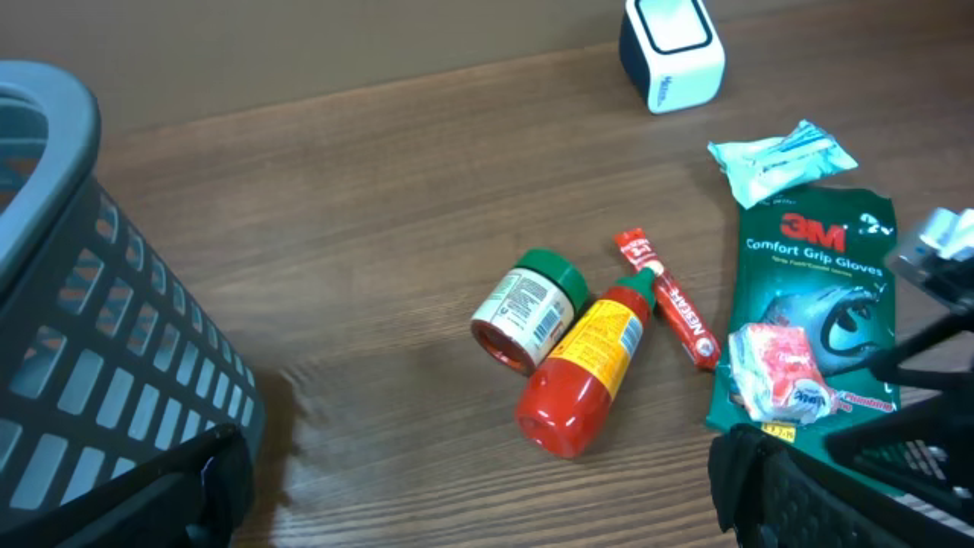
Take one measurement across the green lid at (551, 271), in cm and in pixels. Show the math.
Actual size ≈ 6.0 cm
Endpoints: (526, 252), (586, 297)
Apparent size = √((586 − 526)² + (297 − 252)²) = 75 px
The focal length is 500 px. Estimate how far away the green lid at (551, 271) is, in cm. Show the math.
Distance = focal length × actual size ÷ apparent size = 500 × 6.0 ÷ 75 = 40.0 cm
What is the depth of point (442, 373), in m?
0.421
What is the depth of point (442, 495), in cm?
36.9
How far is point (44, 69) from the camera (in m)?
0.205
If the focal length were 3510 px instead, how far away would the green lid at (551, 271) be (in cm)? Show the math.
Distance = focal length × actual size ÷ apparent size = 3510 × 6.0 ÷ 75 = 280.8 cm
